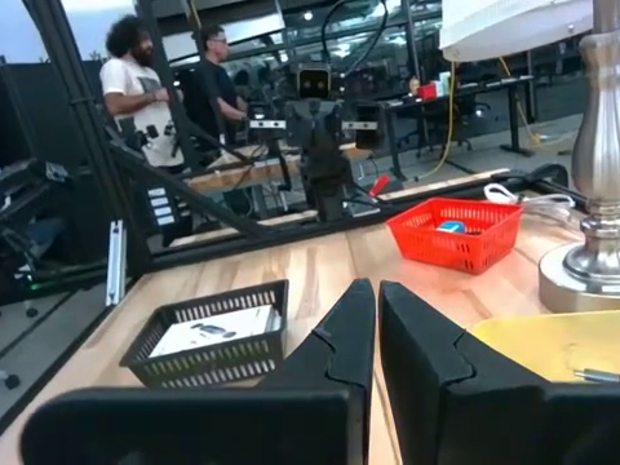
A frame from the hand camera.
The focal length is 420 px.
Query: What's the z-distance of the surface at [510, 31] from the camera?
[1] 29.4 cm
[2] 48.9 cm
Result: 1
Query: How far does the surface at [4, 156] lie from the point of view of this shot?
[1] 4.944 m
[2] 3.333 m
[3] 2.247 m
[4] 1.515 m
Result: 2
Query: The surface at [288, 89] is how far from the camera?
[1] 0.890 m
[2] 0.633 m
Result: 2
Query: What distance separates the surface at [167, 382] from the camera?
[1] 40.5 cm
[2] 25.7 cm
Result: 1
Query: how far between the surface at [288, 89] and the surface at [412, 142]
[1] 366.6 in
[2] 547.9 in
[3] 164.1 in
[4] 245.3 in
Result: 3
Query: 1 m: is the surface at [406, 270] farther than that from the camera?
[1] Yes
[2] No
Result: 2
